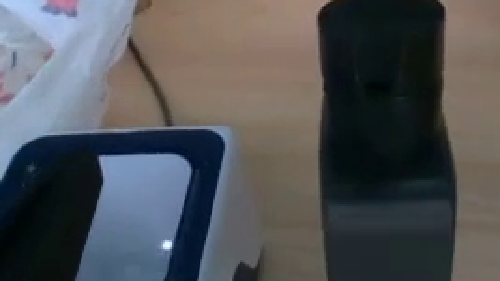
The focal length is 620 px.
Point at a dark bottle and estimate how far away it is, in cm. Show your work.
Location: (388, 188)
Edges: (323, 198), (456, 196)
Size in the image = √((456 − 323)² + (198 − 196)²) = 133 px
Actual size ≈ 3.3 cm
Depth = focal length × actual size ÷ size in the image = 620 × 3.3 ÷ 133 = 15.4 cm
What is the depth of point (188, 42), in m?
0.46
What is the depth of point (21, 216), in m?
0.10
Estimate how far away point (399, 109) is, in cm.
15.2
